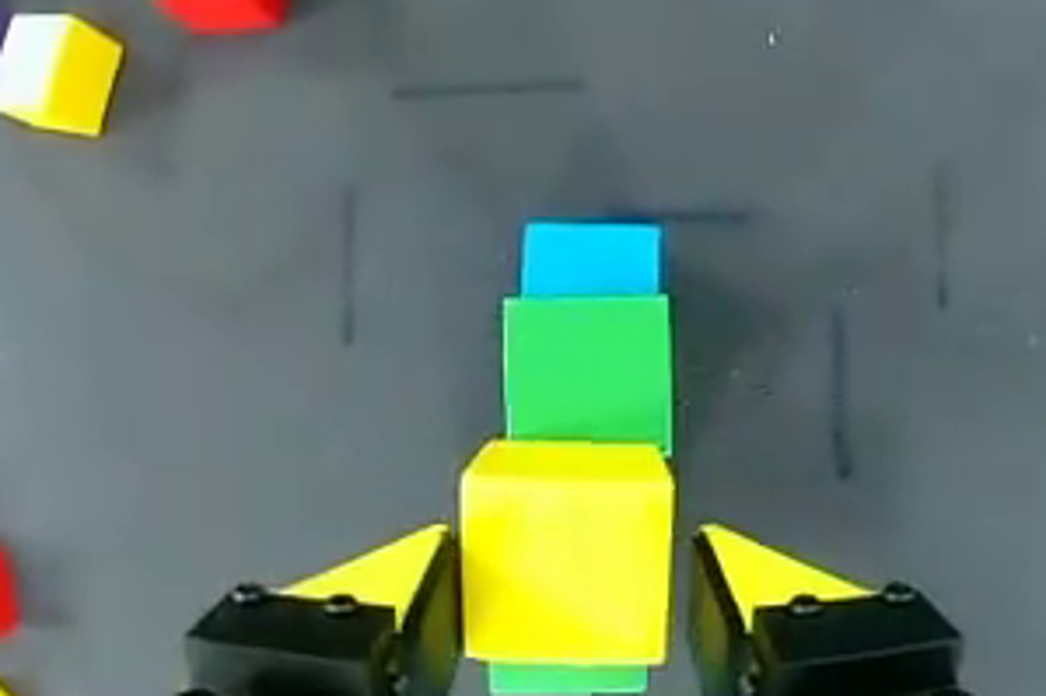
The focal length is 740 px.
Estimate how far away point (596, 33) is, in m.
0.196
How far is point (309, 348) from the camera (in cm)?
18.9
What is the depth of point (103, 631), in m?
0.181
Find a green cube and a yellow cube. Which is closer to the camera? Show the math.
Green cube: pixel (589, 361), depth ~ 13.1 cm
Yellow cube: pixel (564, 522), depth ~ 9.4 cm
Depths: 9.4 < 13.1
Answer: yellow cube
